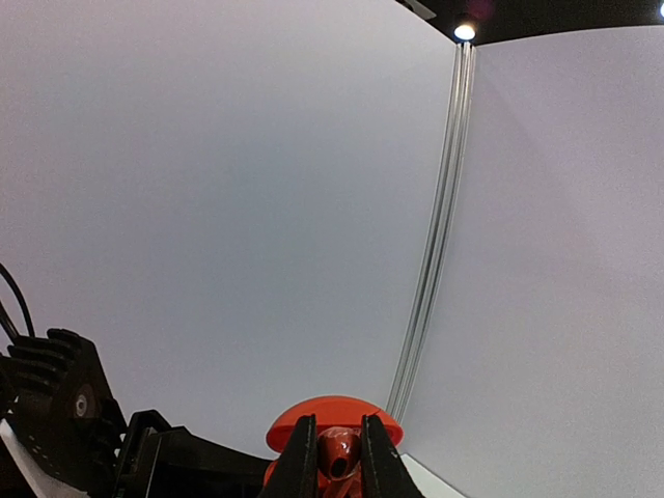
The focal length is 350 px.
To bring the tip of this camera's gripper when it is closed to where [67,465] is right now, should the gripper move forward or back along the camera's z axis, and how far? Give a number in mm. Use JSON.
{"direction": "back", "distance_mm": 25}

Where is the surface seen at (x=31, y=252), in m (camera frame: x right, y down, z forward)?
(-0.374, 0.006, 0.327)

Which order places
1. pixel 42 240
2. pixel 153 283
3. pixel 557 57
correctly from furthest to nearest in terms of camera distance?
pixel 557 57 > pixel 153 283 > pixel 42 240

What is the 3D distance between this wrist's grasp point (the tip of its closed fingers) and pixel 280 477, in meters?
0.03

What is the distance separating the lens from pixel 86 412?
0.274ft

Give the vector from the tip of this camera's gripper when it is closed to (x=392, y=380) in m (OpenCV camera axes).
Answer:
(0.132, 0.245, 0.660)

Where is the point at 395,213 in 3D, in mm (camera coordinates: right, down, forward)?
(117, -65, 657)

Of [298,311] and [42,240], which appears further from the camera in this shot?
[298,311]

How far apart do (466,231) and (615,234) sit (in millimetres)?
299

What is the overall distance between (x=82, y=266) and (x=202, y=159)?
21.3cm

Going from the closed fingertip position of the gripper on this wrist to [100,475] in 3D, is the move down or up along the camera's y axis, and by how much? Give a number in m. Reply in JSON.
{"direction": "down", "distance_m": 0.026}

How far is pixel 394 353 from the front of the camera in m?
0.74

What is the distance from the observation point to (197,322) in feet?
1.56

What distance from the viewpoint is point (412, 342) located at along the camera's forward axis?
74.0 cm

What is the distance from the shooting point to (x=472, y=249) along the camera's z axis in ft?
2.14

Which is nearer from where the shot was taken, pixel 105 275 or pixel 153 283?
pixel 105 275

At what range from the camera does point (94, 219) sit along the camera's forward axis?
37.3 centimetres

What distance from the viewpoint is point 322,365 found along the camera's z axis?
626 mm

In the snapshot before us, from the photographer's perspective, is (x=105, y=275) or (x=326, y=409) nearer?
(x=326, y=409)

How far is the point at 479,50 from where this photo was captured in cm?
63.9

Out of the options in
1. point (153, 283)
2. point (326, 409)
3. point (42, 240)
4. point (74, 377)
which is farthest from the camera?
point (153, 283)

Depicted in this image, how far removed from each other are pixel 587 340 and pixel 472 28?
2.79 m

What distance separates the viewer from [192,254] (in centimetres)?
45.7

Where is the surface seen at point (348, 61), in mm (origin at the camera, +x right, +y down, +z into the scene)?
(24, -310, 534)

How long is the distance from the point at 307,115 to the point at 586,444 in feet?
2.29

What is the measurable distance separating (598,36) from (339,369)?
30.62 inches

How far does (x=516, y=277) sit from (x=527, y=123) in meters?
0.28
